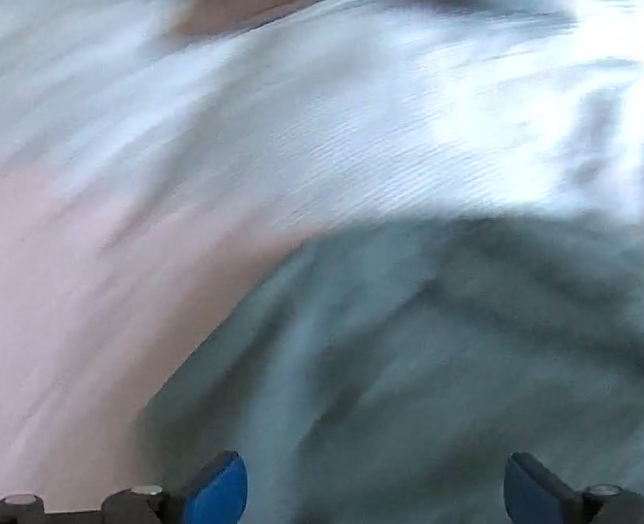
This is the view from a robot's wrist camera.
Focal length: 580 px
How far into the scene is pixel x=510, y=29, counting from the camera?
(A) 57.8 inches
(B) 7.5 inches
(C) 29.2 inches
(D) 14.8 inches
D
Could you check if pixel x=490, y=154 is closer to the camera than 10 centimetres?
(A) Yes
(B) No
B
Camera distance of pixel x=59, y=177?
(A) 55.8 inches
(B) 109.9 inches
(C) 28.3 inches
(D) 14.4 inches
D
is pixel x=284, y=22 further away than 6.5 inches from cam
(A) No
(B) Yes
B
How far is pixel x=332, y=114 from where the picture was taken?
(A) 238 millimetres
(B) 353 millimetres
B
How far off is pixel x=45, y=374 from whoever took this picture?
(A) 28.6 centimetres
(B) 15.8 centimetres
A
